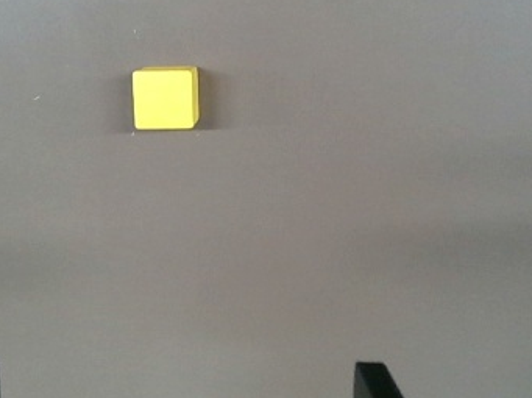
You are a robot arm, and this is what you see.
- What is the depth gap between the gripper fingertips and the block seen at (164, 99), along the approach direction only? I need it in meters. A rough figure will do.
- 0.35 m
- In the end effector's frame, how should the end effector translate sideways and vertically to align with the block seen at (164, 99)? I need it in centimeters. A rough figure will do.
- 3 cm left, then 7 cm up
